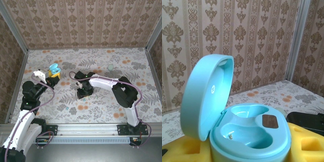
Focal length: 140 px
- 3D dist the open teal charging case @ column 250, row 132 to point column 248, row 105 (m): 0.027
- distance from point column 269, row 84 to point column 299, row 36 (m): 0.355
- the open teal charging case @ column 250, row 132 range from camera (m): 0.072
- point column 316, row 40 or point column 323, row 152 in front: point column 323, row 152
